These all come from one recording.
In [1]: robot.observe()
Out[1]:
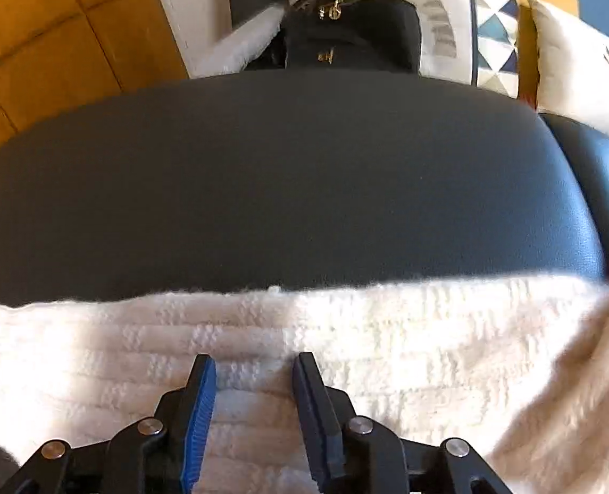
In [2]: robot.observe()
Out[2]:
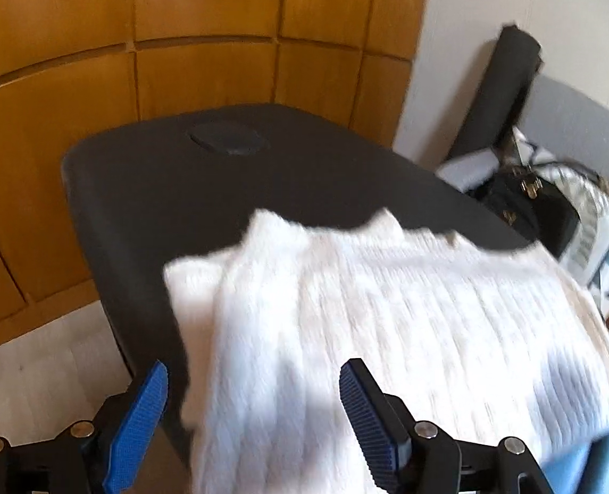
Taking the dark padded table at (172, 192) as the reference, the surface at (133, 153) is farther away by 0.061 m.
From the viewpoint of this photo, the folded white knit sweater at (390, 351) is 0.194 m away.
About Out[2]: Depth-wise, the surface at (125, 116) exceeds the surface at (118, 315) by 0.381 m.
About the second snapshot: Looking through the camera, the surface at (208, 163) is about 0.370 m away.
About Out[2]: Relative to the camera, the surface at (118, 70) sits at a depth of 0.506 m.
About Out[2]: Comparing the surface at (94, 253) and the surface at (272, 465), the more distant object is the surface at (94, 253).
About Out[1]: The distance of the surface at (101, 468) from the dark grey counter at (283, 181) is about 0.143 m.
